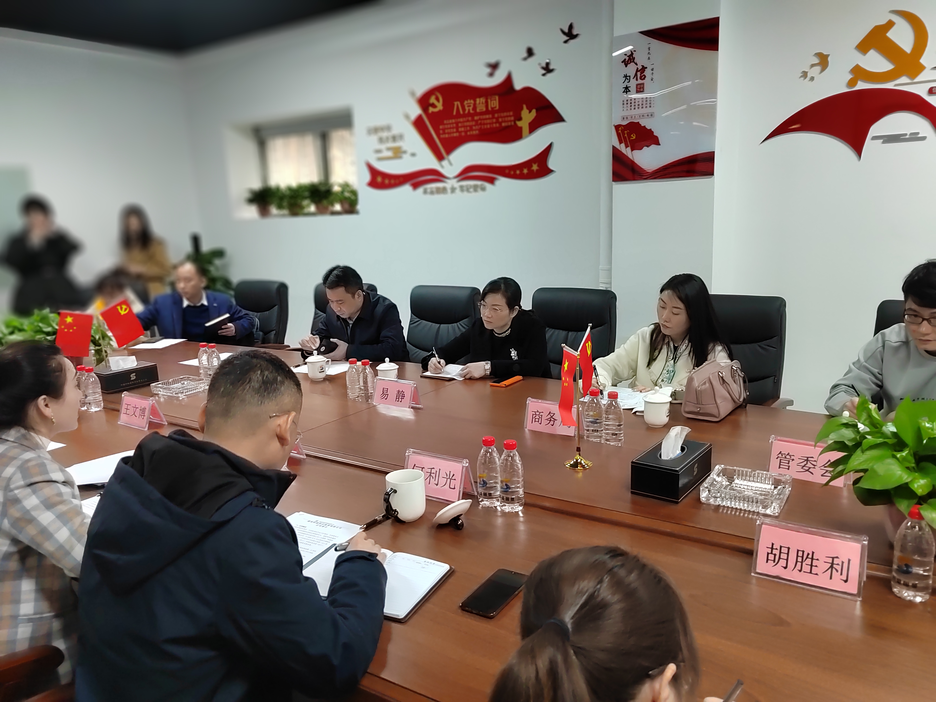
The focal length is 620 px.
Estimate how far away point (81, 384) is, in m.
2.692
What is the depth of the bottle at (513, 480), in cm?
156.5
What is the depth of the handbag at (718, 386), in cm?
226.3
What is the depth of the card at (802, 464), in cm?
172.9
